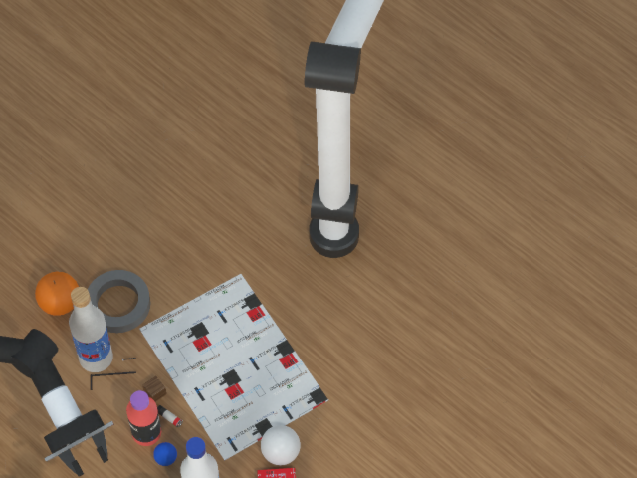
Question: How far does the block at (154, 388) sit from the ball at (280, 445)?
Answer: 0.25 m.

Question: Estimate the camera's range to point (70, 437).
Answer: 2.59 m.

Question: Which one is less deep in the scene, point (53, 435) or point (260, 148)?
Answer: Point (53, 435).

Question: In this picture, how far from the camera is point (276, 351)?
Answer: 2.90 m.

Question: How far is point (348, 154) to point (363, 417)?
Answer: 0.46 m.

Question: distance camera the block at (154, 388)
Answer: 2.83 m.

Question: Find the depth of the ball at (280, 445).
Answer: 2.74 m.

